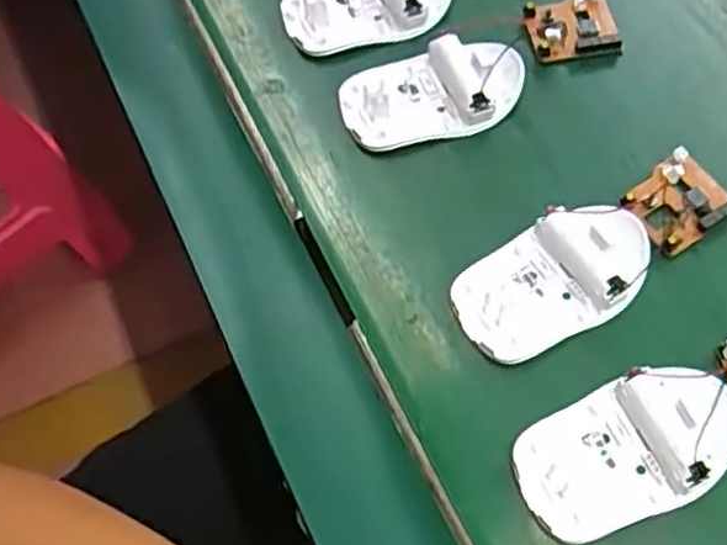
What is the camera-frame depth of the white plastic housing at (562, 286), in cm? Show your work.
Edges: (469, 341), (641, 220)
Real size across the view ≈ 9.8 cm
Size in pixels = √((641 − 469)² + (341 − 220)²) = 210 px
Focal length ≈ 820 px
Depth = focal length × real size ÷ size in pixels = 820 × 9.8 ÷ 210 = 38.3 cm
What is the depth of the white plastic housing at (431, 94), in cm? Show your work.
Edges: (343, 124), (523, 58)
Real size across the view ≈ 10.1 cm
Size in pixels = √((523 − 343)² + (124 − 58)²) = 192 px
Depth = focal length × real size ÷ size in pixels = 820 × 10.1 ÷ 192 = 43.1 cm
